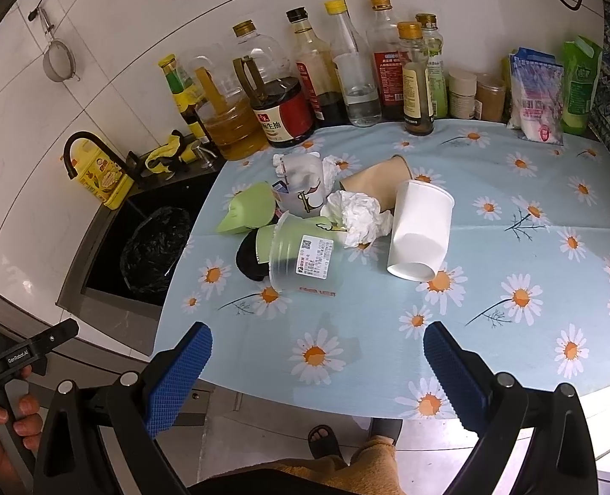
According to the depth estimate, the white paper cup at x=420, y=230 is 9.5 inches from the camera.
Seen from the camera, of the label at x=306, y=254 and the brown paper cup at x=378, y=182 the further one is the brown paper cup.
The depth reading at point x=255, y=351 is 11.5 inches.
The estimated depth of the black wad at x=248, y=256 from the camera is 12.6 inches.
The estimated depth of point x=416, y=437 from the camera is 31.1 inches.
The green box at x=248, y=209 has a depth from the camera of 14.9 inches.
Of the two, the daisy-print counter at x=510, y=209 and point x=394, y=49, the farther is point x=394, y=49.
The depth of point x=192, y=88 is 17.1 inches.
